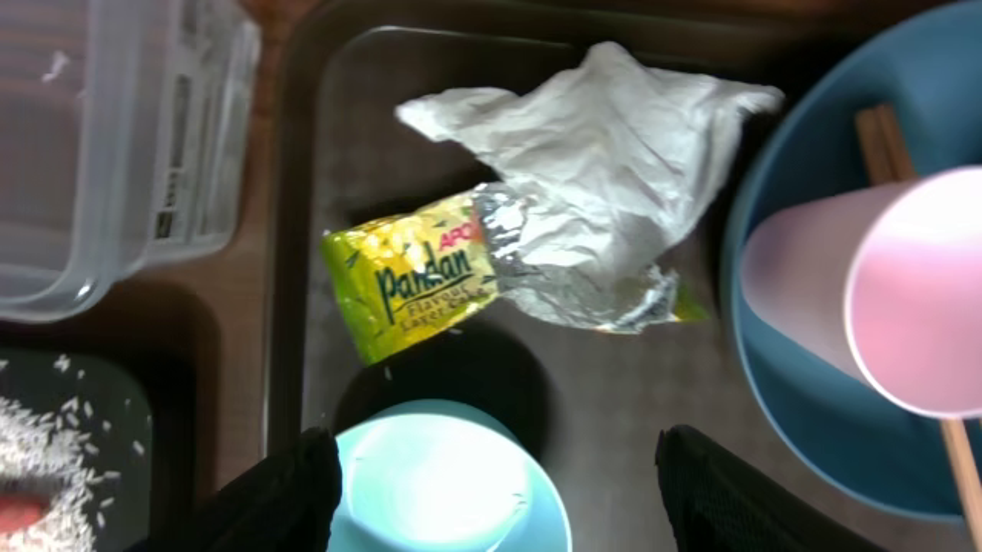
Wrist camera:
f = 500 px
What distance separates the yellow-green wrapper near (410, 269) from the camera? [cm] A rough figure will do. 22 centimeters
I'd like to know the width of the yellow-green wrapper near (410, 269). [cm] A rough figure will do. 7 centimeters
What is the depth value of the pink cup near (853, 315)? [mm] 149 millimeters
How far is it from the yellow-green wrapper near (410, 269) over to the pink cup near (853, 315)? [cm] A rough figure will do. 16 centimeters
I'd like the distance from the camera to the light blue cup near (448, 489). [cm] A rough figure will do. 23 centimeters
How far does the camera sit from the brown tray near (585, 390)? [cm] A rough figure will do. 24 centimeters
